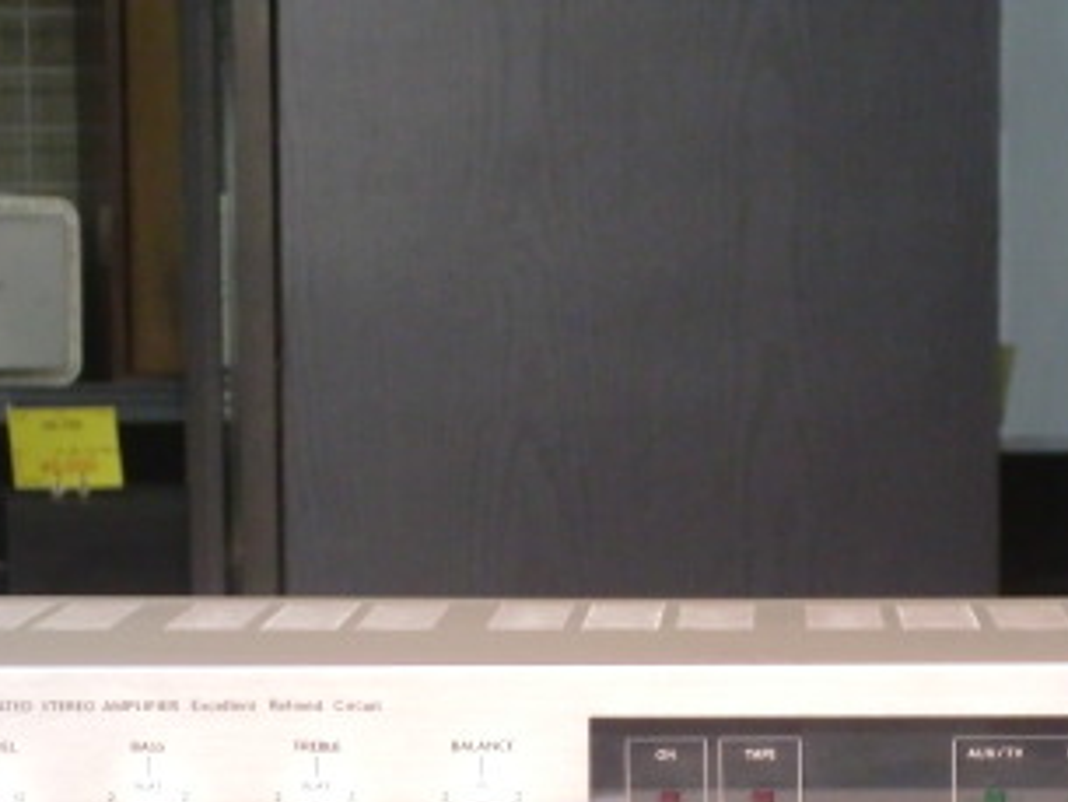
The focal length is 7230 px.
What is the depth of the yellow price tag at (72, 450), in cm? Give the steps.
Edges: (8, 448), (122, 448)
Physical size ~ 8.9 cm
Size in pixels = 122 - 8 = 114 px
Depth = focal length * physical size / size in pixels = 7230 * 8.9 / 114 = 564.4 cm
